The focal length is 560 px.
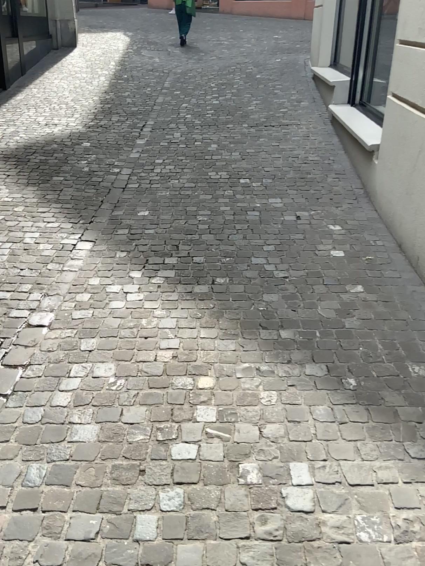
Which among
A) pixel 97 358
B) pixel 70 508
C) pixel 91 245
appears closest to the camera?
pixel 70 508

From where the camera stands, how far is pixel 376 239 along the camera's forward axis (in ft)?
12.9

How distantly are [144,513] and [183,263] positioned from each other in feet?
6.38

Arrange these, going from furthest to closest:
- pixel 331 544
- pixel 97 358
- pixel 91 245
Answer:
pixel 91 245, pixel 97 358, pixel 331 544

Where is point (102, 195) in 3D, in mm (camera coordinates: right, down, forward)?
(-938, -748, 4722)

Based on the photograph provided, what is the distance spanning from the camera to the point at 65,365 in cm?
258

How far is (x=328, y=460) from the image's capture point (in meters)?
2.05

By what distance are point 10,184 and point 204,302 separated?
270cm

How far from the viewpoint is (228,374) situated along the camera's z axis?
2.53 metres

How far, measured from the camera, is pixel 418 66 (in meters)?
3.39

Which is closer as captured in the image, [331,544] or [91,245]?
[331,544]

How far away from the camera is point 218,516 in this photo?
72.3 inches

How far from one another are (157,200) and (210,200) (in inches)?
17.2

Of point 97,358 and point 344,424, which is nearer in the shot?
point 344,424

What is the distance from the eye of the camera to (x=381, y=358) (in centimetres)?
264

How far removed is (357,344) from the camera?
108 inches

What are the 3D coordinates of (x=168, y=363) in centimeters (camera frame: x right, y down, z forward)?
(-21, 37, 260)

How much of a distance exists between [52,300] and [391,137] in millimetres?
2560

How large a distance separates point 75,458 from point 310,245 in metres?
2.31

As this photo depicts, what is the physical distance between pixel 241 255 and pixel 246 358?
117 cm

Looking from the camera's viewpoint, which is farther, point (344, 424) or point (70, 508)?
point (344, 424)

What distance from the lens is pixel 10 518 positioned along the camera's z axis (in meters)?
1.83

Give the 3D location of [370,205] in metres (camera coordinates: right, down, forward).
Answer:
(1.26, -0.62, 4.46)
